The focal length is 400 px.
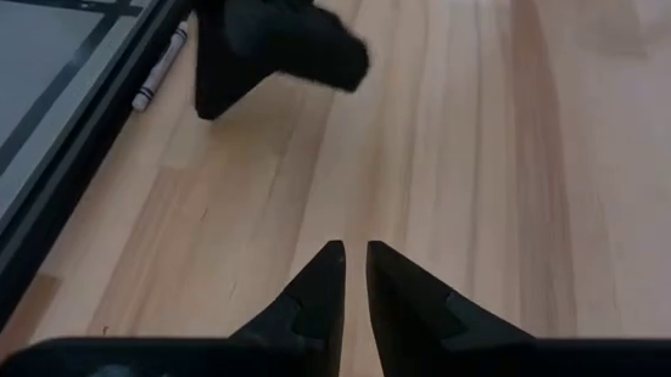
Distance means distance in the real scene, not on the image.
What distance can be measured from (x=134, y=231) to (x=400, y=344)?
18.5 cm

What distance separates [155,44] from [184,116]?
64 mm

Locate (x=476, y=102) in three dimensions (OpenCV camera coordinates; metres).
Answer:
(0.092, -0.056, 0.260)

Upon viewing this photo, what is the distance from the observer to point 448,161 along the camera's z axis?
23.6 centimetres

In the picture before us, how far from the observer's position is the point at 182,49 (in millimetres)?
291

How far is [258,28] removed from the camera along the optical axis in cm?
13.2

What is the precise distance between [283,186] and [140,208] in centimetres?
8.3

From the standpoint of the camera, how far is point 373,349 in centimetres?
18.3

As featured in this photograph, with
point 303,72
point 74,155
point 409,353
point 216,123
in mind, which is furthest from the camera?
point 216,123

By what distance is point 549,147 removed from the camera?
0.788 feet

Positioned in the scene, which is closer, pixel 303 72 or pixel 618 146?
pixel 303 72

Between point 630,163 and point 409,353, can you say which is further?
point 630,163

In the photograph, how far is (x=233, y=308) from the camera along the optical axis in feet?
0.634

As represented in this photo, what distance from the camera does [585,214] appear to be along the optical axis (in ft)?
0.712

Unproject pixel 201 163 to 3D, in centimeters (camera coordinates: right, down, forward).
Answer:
(-8.2, -1.5, 23.8)

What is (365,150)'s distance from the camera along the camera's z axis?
241mm

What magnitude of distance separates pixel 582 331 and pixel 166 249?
0.694 ft

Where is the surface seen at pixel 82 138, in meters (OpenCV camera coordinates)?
(-0.149, -0.030, 0.227)

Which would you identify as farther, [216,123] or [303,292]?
[216,123]

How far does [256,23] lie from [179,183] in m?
0.130

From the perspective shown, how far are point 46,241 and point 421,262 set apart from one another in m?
0.201

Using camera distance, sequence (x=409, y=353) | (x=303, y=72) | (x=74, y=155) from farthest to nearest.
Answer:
(x=74, y=155), (x=303, y=72), (x=409, y=353)

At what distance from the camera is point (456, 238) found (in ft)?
0.691
